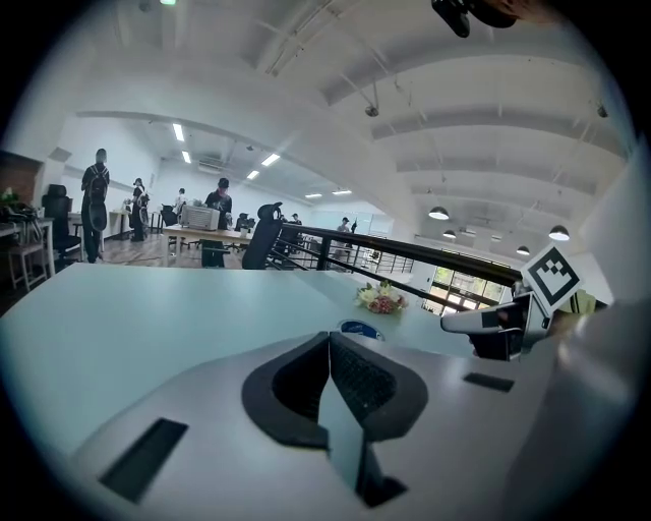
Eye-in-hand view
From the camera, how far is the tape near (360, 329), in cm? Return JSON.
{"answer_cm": 29.3}
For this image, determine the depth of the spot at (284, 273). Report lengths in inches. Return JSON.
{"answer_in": 26.4}
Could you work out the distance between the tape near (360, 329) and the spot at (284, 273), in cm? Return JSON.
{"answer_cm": 46.2}
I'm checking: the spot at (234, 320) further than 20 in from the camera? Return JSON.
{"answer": false}
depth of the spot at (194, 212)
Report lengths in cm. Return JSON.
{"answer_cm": 145.9}
